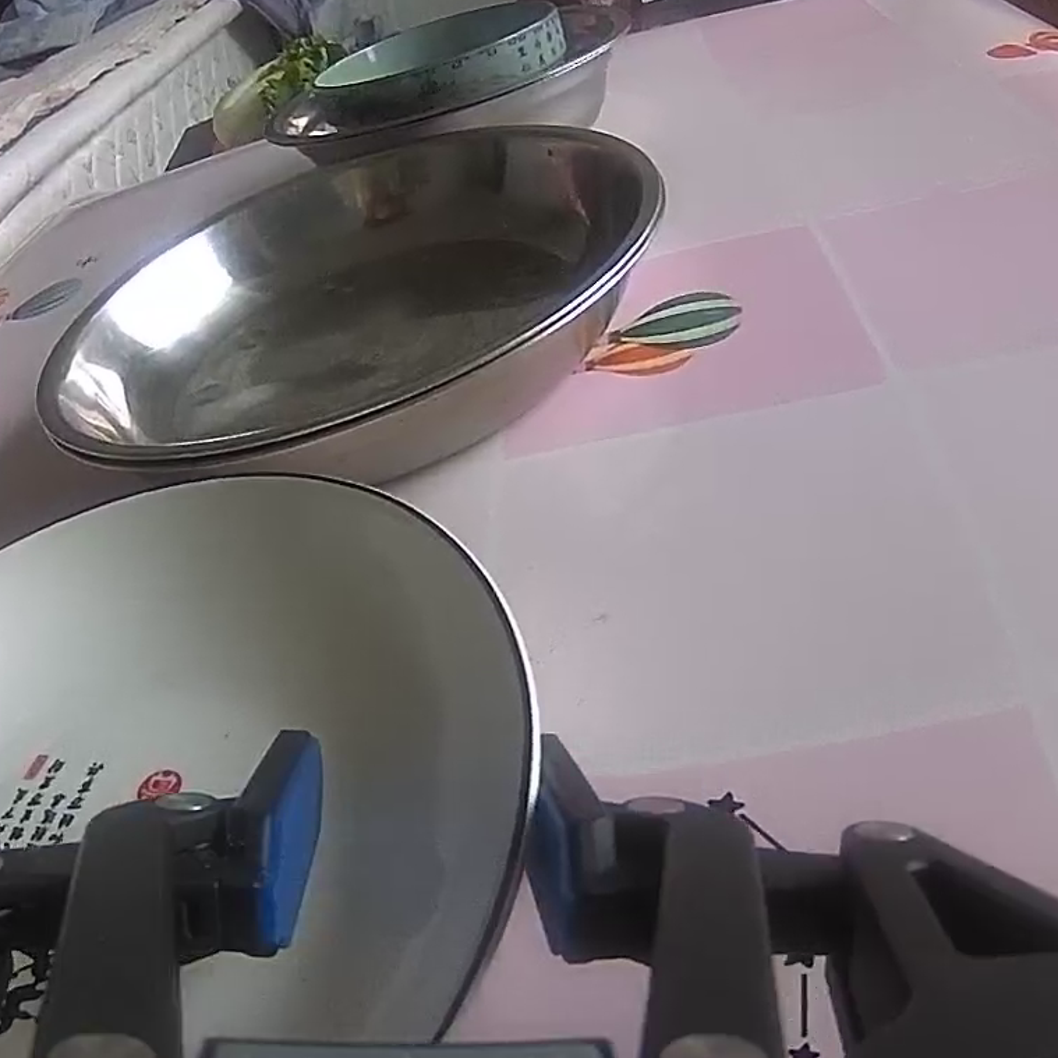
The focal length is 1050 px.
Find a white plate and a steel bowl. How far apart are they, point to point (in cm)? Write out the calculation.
White plate: at (155, 633), depth ≈ 20.1 cm
Steel bowl: at (379, 312), depth ≈ 34.0 cm
Gap across the image ≈ 9.9 cm
Depth gap = 34.0 − 20.1 = 13.9 cm
Distance = √(gap across the image² + depth gap²) = √(9.9² + 13.9²) = 17.1 cm
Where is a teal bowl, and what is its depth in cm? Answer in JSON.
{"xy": [473, 55], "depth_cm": 38.2}
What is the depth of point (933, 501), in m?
0.20
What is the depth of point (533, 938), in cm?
14.1
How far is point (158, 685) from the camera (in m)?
0.20
